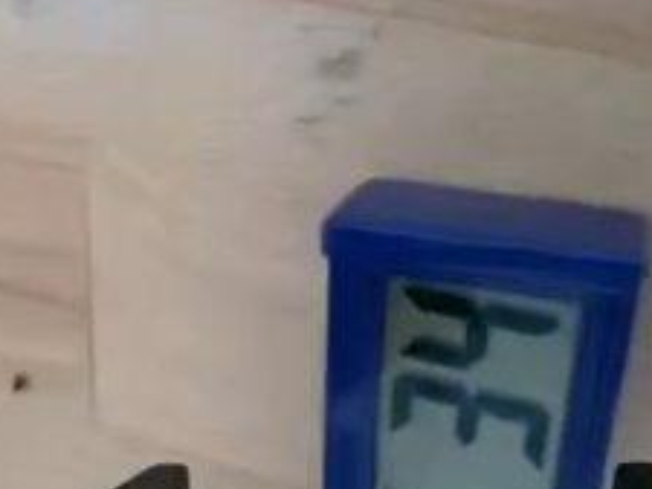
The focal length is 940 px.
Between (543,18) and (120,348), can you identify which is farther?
(120,348)

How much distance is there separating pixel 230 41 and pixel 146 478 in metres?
0.06

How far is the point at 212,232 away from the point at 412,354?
3.8cm

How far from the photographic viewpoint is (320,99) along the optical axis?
0.384ft

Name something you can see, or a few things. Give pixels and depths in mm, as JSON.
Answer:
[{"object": "dark blue clock", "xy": [479, 429], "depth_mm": 105}]

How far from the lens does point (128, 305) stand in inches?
5.43

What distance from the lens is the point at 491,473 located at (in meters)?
0.11

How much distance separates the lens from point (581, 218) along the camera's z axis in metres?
0.10

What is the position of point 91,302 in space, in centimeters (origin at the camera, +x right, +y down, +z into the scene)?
(-3.6, 0.9, 14.0)

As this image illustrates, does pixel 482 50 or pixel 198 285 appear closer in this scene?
pixel 482 50

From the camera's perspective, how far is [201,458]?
0.471 ft

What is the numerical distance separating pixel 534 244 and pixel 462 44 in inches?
1.04

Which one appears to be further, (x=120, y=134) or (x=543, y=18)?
(x=120, y=134)

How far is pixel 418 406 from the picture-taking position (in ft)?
0.35

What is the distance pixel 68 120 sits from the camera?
13.1 cm

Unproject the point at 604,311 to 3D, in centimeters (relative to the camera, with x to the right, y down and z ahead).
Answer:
(2.8, 0.7, 9.5)

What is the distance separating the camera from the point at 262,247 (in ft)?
0.42

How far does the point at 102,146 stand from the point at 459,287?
5.7 centimetres
